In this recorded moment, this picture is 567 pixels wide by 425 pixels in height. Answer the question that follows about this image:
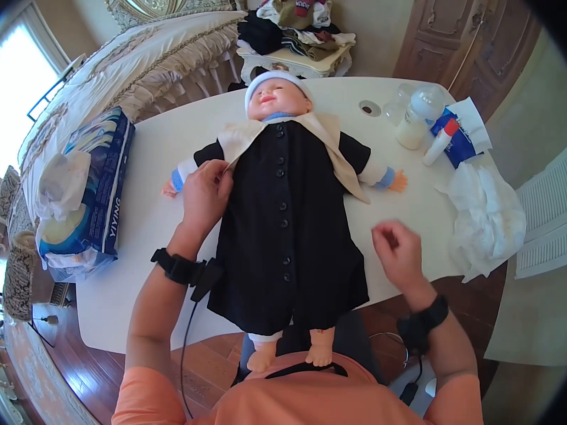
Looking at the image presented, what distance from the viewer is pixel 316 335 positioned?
0.900ft

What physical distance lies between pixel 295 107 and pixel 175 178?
0.248 m

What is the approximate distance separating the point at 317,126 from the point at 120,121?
0.458 metres

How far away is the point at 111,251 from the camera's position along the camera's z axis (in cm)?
31.7

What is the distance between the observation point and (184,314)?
0.294 meters

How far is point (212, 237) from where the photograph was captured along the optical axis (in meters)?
0.355

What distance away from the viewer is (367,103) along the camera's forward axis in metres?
0.470

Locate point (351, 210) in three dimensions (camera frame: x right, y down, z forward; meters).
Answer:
(0.118, -0.004, 0.367)

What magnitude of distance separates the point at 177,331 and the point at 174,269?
136mm

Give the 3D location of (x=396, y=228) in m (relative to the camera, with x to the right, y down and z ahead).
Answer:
(0.154, 0.021, 0.268)

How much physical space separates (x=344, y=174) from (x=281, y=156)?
118 millimetres

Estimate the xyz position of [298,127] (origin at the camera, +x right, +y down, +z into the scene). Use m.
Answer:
(0.023, -0.129, 0.314)

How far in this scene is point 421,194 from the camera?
37.3 centimetres

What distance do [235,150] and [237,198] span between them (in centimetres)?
8.4

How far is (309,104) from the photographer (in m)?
0.369

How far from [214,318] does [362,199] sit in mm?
323

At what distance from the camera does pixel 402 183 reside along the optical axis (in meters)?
0.364

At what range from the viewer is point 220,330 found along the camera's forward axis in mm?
302
